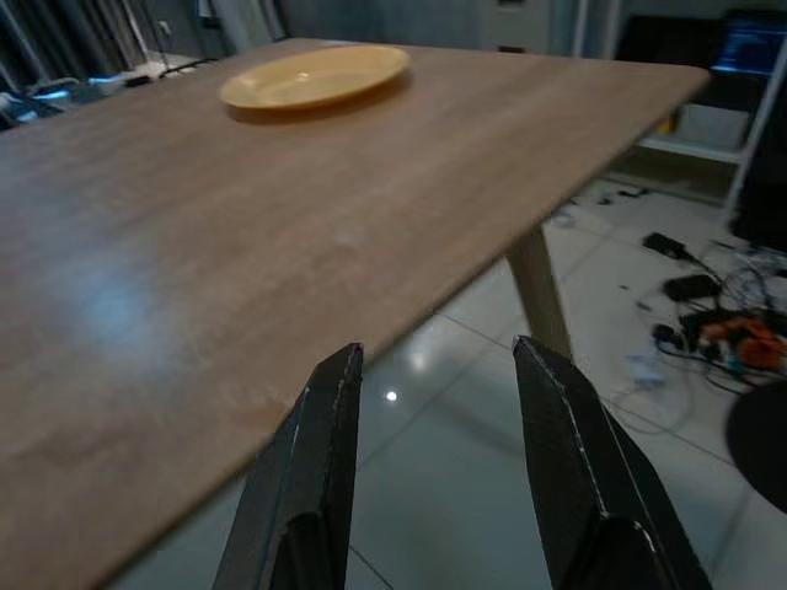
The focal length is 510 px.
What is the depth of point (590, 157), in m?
0.306
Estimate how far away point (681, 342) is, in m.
1.103
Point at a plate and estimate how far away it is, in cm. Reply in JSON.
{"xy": [314, 78], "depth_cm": 54.1}
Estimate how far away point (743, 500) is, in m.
0.812
